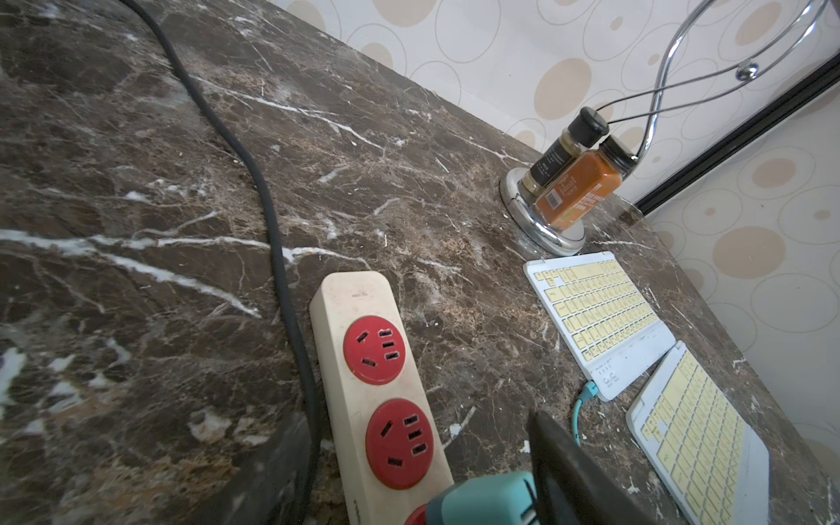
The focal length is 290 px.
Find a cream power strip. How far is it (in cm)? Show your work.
Position in the image: (389, 451)
Opposite edges: (328, 406), (423, 388)
Span in the image = sqrt((423 - 328)^2 + (406 - 388)^2) = 97 px
True span: about 5.1 cm
Depth = focal length * true span / span in the image = 290 * 5.1 / 97 = 15.2 cm
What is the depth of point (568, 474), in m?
0.07
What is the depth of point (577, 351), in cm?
29.7
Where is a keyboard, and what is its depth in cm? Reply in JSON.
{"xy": [617, 336], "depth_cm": 34.8}
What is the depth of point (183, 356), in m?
0.15
